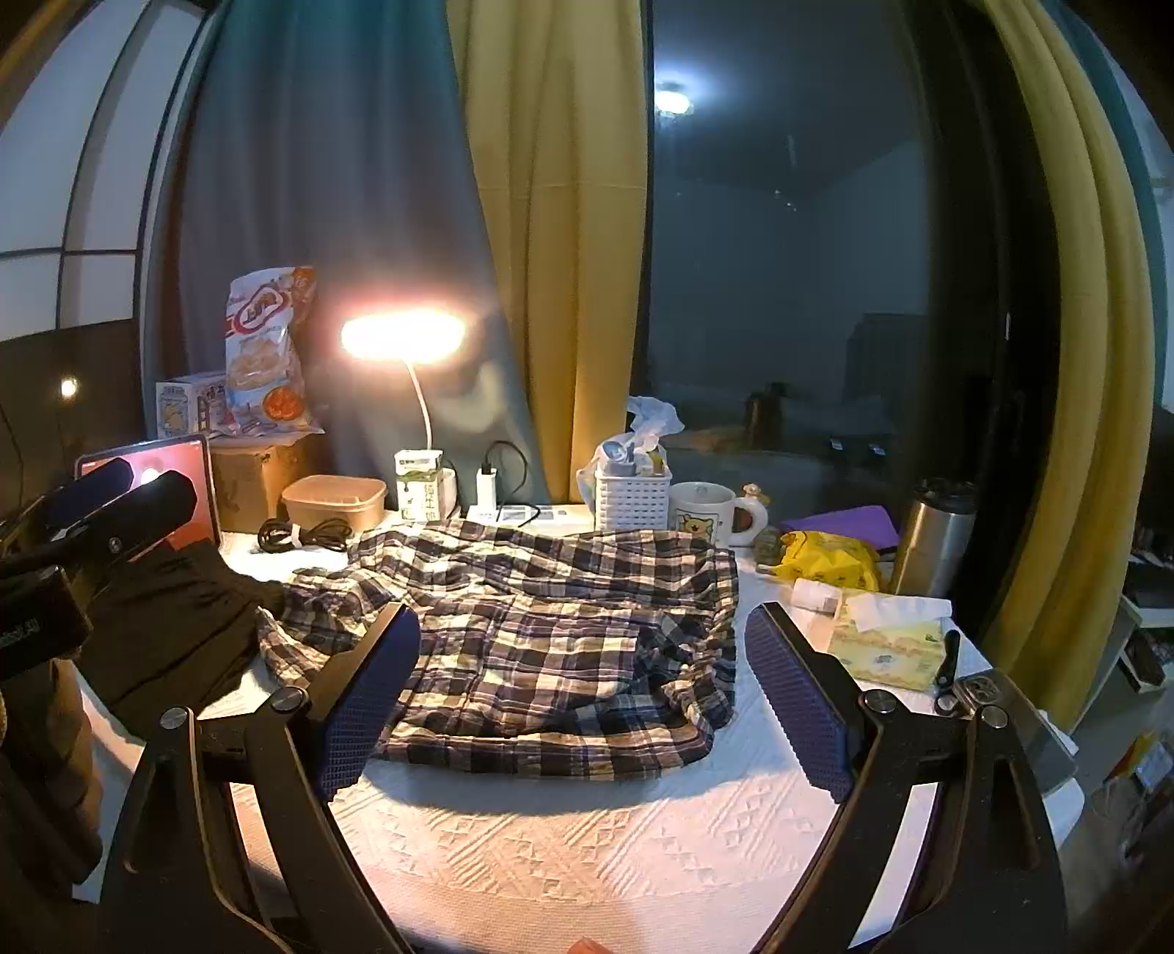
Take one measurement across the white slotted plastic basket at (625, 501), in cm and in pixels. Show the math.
True size ≈ 9.6 cm
Edge pixels: (595, 500), (668, 497)
Size in the image = √((668 - 595)² + (500 - 497)²) = 73 px
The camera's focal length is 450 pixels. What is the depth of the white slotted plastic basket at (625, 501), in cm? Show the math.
Depth = focal length · true size / size in the image = 450 · 9.6 / 73 = 59.2 cm
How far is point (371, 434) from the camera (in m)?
0.685
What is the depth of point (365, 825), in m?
0.201
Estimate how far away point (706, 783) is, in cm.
24.5
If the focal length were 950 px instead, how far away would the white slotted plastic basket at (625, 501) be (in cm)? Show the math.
Depth = focal length · true size / size in the image = 950 · 9.6 / 73 = 124.9 cm
